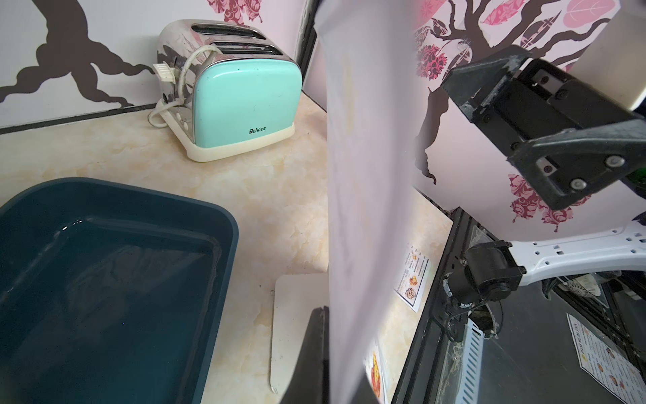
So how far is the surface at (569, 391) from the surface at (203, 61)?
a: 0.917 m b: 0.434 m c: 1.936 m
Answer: a
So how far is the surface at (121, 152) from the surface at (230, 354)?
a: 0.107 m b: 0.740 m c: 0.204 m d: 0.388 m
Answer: d
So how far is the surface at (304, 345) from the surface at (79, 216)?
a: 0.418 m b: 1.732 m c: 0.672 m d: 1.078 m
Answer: a
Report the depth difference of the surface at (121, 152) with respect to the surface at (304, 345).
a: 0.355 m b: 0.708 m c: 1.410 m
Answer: a
